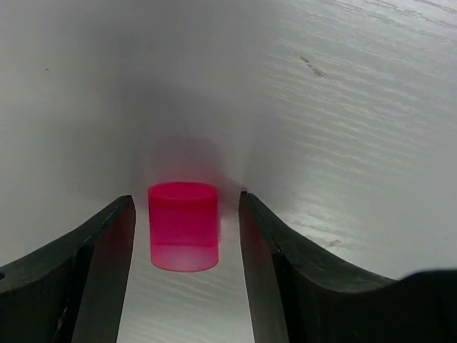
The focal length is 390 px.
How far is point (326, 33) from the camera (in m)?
0.12
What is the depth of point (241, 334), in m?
0.17
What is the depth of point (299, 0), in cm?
12.1
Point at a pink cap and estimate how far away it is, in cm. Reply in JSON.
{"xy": [183, 210], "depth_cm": 13.8}
